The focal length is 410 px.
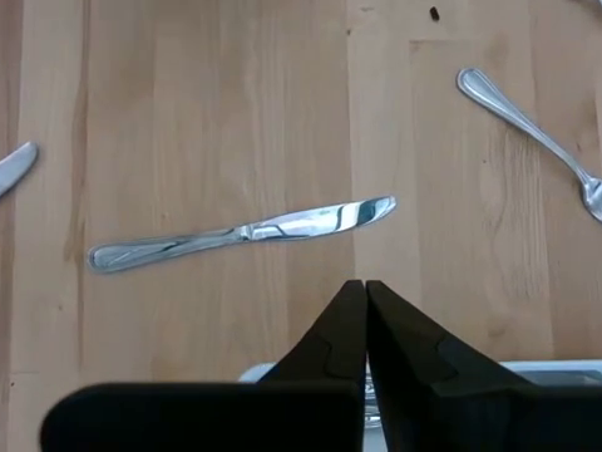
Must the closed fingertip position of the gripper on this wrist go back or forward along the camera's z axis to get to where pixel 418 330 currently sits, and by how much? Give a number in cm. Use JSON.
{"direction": "back", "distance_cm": 3.3}

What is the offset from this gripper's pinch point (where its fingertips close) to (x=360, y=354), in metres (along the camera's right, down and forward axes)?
(-0.006, 0.002, -0.041)

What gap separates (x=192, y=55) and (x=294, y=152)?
4.04 inches

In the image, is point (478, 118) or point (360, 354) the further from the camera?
point (478, 118)

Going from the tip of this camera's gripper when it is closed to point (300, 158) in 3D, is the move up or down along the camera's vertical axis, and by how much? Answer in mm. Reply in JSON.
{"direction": "up", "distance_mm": 67}

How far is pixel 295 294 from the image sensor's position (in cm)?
28.1

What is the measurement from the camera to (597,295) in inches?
11.00

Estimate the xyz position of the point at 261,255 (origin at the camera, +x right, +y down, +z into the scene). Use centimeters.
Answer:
(-2.7, 2.0, 28.3)

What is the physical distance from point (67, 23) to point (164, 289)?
206 millimetres

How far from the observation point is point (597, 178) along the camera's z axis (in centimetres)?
28.6

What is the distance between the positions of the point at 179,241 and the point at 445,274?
18.7 cm

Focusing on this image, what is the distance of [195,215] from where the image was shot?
28.6cm

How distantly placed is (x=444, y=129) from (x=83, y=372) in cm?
30.2

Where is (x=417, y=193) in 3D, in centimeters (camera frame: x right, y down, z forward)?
(8.3, -2.3, 28.8)

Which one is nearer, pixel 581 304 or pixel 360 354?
pixel 360 354

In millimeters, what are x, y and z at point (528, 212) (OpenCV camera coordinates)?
(165, -10, 286)

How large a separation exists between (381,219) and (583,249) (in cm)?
14.9

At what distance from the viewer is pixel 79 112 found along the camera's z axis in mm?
294

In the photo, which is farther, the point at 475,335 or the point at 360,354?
the point at 475,335

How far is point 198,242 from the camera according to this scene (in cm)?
28.2

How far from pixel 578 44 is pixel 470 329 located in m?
0.232

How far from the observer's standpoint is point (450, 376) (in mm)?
59

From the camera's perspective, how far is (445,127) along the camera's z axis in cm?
29.2

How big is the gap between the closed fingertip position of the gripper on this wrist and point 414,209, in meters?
0.192

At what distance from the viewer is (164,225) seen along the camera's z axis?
11.24 inches
